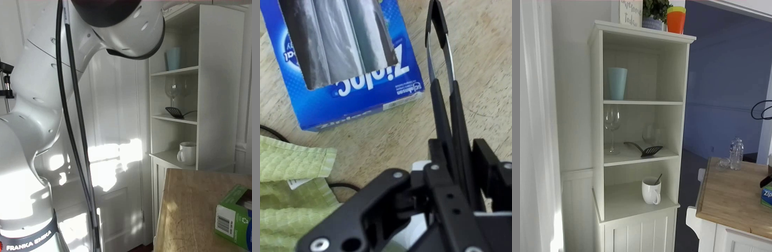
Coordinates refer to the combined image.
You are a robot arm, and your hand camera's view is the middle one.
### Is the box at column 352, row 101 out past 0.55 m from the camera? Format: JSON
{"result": false}

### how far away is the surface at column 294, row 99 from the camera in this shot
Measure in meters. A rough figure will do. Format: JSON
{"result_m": 0.24}

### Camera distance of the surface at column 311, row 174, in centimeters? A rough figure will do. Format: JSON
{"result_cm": 27}

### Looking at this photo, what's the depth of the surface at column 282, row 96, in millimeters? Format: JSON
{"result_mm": 323}

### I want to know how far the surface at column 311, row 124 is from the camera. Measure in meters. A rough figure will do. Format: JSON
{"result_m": 0.25}

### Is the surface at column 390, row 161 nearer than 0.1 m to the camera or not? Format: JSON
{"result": false}

